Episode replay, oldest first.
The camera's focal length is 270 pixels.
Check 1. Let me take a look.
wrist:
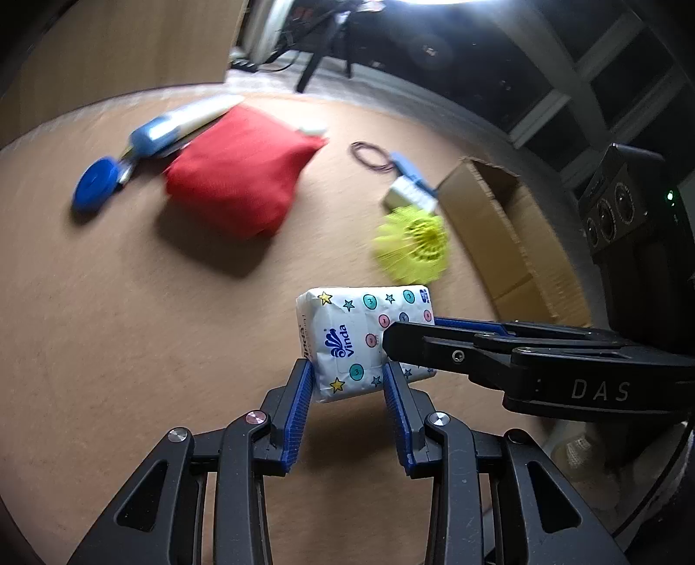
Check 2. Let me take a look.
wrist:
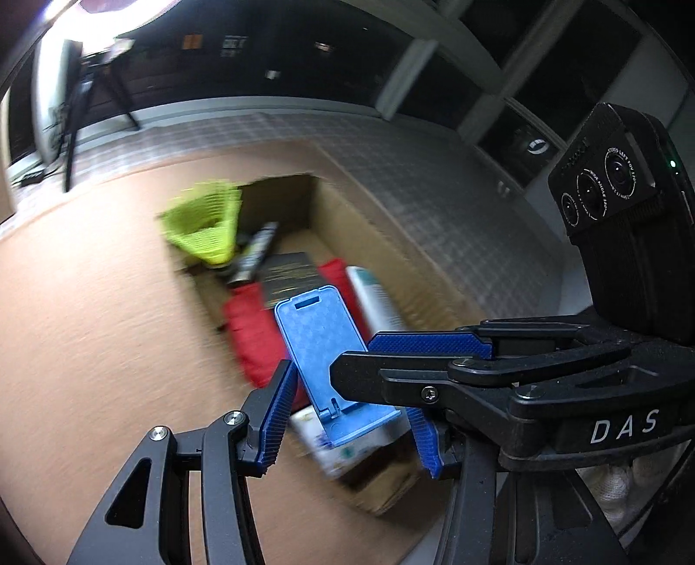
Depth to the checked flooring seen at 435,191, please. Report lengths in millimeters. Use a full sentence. In this image, the depth of the checked flooring seen at 435,191 is roughly 579 millimeters.
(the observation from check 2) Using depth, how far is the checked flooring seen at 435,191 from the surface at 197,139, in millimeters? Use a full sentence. Between the checked flooring seen at 435,191 and the surface at 197,139, the distance is 523 millimeters.
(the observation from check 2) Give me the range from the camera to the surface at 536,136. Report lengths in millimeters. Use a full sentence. The camera is separated from the surface at 536,136 by 903 millimeters.
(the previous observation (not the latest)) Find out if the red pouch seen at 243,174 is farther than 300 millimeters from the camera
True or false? False.
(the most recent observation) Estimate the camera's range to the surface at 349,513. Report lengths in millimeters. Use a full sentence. In camera coordinates, the surface at 349,513 has a depth of 178 millimeters.
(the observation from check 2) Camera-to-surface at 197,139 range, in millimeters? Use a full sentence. Seen from the camera, the surface at 197,139 lies at a depth of 367 millimeters.
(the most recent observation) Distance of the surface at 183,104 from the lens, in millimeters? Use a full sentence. From the look of it, the surface at 183,104 is 347 millimeters from the camera.
